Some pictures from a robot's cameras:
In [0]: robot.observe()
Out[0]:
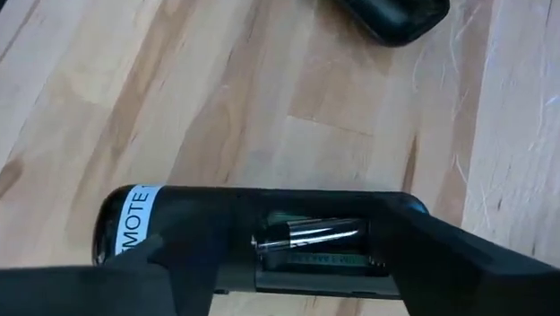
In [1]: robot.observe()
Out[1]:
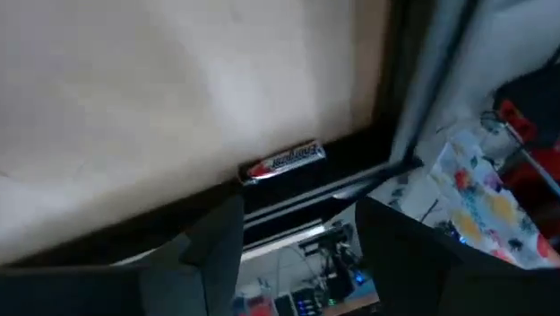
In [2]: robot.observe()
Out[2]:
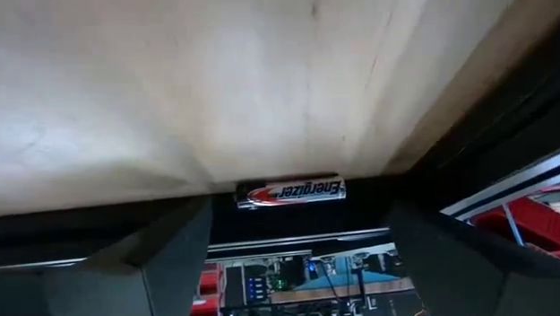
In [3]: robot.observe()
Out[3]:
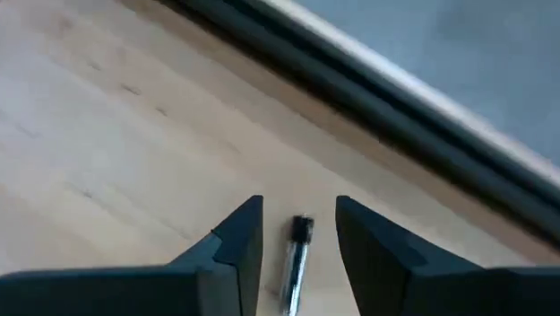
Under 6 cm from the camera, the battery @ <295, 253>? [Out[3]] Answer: no
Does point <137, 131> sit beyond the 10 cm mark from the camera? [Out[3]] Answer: yes
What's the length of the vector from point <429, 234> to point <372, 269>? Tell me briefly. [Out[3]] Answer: Best guess: 8.5 cm.
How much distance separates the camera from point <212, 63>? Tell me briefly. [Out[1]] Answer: 8.9 cm, roughly.
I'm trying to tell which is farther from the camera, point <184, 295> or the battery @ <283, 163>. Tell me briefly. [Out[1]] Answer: The battery @ <283, 163> is further.
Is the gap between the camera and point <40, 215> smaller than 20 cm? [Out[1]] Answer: yes
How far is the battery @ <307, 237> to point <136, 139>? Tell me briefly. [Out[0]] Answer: I'd say 9.7 cm.
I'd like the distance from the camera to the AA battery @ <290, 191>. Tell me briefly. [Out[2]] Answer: About 11.3 cm.
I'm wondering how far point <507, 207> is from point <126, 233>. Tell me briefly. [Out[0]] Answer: Close to 15.7 cm.
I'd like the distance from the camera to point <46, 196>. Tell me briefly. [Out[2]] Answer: Its depth is about 10.6 cm.
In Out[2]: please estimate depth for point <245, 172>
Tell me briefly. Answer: Roughly 10.4 cm.
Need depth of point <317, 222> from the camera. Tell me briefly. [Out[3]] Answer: 13.9 cm or so.
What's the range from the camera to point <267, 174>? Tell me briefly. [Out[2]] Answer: It's 10.7 cm away.
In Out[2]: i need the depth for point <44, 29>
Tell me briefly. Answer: The camera is 4.5 cm from point <44, 29>.
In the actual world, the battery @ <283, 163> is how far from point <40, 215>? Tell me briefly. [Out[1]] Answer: They're about 11.1 cm apart.
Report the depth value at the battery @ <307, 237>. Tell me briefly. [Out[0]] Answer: The battery @ <307, 237> sits about 10.6 cm away.
